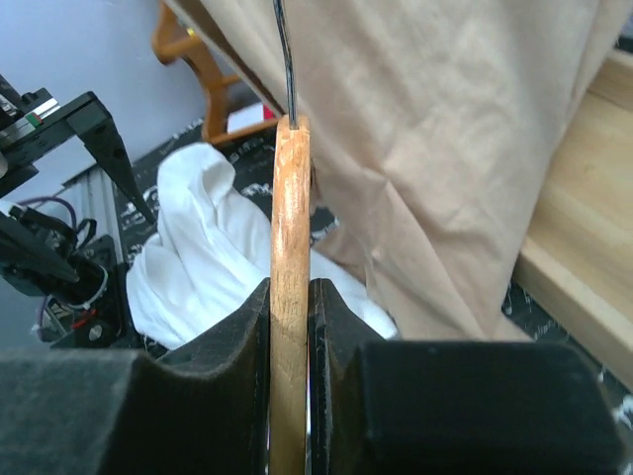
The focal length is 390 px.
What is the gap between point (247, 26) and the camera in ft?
0.594

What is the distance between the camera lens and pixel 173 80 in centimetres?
69.5

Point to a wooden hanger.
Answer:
[290,198]

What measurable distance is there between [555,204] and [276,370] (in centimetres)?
37.9

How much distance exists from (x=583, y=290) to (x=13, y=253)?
0.402m

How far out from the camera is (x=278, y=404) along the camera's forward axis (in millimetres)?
101

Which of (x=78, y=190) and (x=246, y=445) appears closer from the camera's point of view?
(x=246, y=445)

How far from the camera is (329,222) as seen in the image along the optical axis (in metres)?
0.474

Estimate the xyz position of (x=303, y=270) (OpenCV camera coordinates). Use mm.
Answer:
(-4, 8, 108)

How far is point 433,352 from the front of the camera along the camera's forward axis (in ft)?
0.113

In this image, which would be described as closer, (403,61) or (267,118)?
(403,61)

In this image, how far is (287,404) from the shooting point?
10.0 cm

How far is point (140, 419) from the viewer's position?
0.104 feet

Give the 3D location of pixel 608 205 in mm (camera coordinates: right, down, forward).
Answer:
(275, -34, 362)

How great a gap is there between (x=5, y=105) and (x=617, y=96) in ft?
1.779

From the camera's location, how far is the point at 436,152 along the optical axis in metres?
0.281

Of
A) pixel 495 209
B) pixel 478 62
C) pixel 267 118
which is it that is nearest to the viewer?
pixel 478 62

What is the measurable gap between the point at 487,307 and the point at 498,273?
0.028 metres
